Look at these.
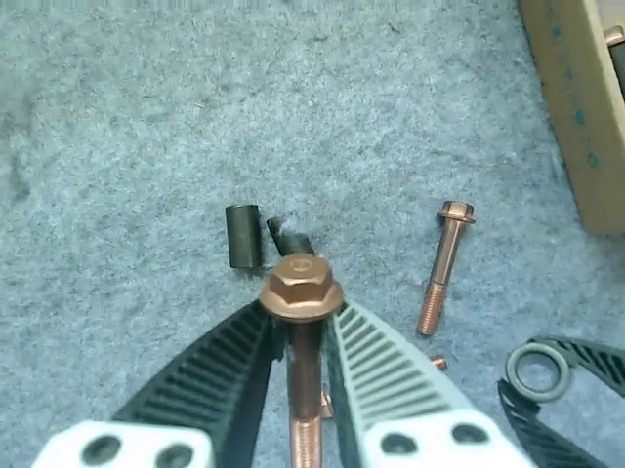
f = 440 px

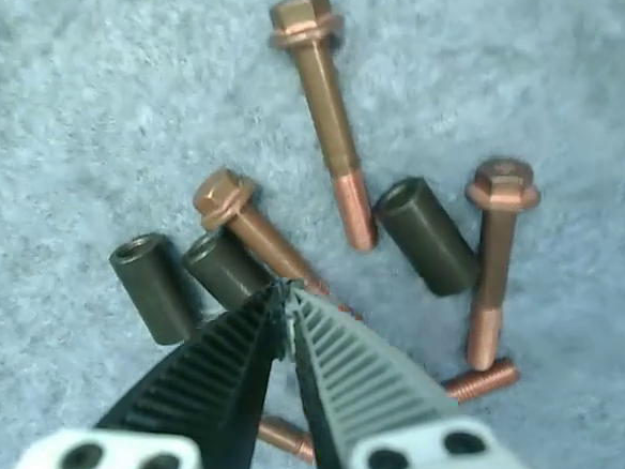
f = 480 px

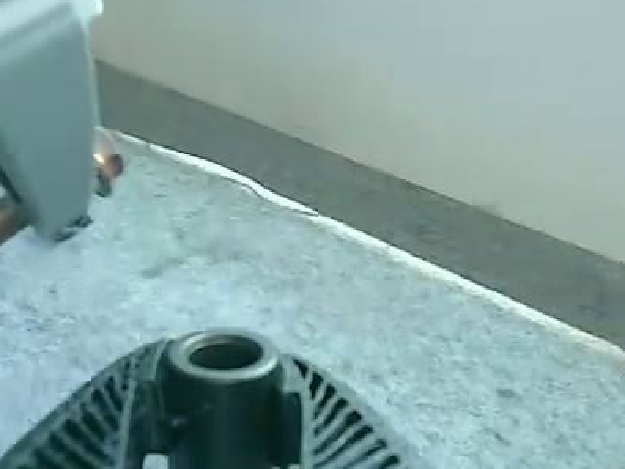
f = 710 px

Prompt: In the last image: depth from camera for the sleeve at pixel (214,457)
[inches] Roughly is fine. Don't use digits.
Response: Four inches.

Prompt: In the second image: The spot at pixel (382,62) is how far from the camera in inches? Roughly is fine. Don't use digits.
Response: Five inches.

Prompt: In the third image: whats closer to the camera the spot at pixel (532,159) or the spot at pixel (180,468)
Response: The spot at pixel (180,468).

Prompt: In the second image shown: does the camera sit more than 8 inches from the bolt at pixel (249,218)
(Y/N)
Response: N.

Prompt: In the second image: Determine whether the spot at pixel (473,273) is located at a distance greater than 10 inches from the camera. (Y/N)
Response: N.

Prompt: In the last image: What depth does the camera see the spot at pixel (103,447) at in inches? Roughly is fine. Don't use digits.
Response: Four inches.

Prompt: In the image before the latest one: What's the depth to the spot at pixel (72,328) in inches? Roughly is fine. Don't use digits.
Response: Seven inches.

